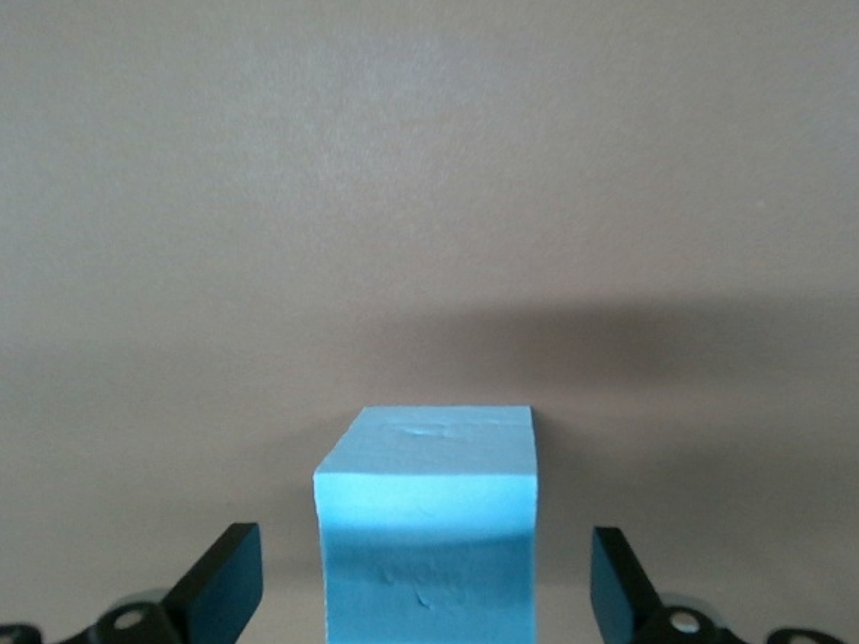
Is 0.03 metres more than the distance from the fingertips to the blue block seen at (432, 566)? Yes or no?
Yes

